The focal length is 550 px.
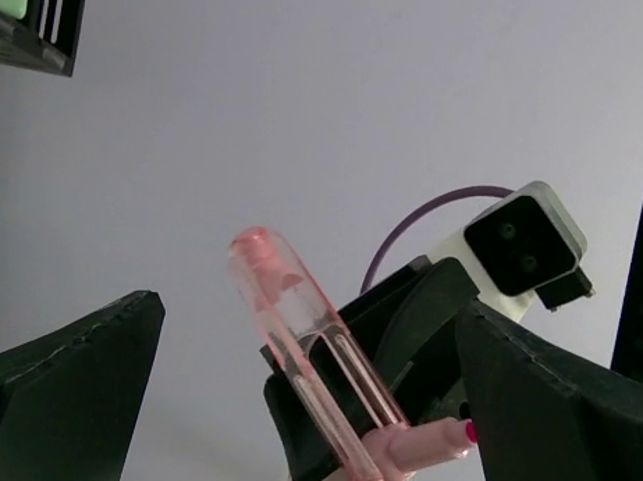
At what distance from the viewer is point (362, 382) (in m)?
0.16

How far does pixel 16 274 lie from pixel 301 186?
0.39 metres

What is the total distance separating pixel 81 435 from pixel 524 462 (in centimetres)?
8.3

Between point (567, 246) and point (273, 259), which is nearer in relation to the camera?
point (273, 259)

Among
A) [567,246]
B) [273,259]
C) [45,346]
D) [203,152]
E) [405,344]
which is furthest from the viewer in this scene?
[203,152]

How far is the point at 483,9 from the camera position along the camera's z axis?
28.65 inches

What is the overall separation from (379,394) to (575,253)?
0.13 meters

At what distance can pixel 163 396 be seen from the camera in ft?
2.41

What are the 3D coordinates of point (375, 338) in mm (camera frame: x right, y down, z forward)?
(23, 41, 230)

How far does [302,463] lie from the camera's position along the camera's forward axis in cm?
16.1

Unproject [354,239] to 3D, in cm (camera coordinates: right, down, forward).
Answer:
(4.4, -0.1, 73.6)

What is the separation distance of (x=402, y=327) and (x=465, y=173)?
0.56 meters

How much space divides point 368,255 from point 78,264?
0.38 m

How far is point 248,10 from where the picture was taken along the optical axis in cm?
71.3

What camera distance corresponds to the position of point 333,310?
0.16 metres

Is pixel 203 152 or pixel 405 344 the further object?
pixel 203 152

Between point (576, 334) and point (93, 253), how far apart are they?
26.28 inches

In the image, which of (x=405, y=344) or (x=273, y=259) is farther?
(x=405, y=344)

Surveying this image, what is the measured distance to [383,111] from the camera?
2.393 feet

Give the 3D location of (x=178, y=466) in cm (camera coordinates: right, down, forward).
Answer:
(-19.4, 30.8, 74.1)

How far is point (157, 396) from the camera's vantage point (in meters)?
0.73

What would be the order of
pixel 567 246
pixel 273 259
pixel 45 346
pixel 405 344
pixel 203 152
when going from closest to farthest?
pixel 45 346
pixel 273 259
pixel 405 344
pixel 567 246
pixel 203 152

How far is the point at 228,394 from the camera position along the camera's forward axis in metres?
0.74
